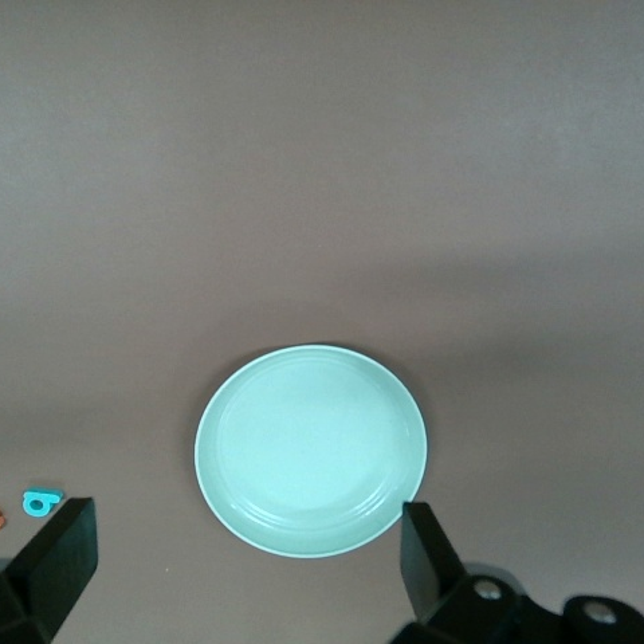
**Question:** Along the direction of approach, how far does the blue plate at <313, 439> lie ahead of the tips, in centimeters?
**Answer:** 28.9 cm

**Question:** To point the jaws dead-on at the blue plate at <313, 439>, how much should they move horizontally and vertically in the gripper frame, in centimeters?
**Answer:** Right: 3.6 cm and down: 7.6 cm

